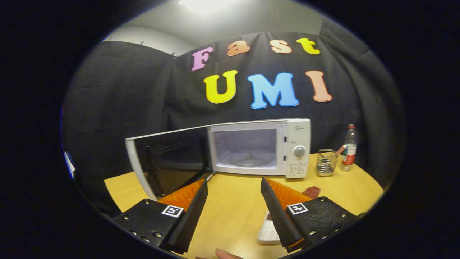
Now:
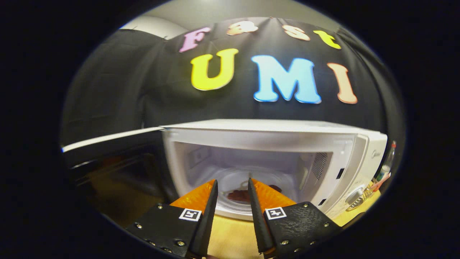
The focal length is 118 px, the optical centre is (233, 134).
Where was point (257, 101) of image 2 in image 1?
[253, 108]
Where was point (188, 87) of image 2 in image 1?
[205, 101]
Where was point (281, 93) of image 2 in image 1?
[269, 102]
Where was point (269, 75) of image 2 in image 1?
[260, 89]
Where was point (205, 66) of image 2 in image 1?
[215, 85]
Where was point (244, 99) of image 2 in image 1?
[244, 107]
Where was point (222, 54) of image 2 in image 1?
[226, 75]
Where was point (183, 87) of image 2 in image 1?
[201, 101]
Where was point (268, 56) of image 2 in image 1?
[259, 75]
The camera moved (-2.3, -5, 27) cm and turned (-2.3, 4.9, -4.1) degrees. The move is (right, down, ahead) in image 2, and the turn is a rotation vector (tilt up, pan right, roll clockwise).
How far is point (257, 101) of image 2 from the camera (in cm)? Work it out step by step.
Match in image 1: (253, 108)
Lens distortion: too large to triangulate
Depth ≈ 50.5 cm
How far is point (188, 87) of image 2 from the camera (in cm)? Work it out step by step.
Match in image 1: (205, 101)
Lens distortion: too large to triangulate
Depth ≈ 59.3 cm
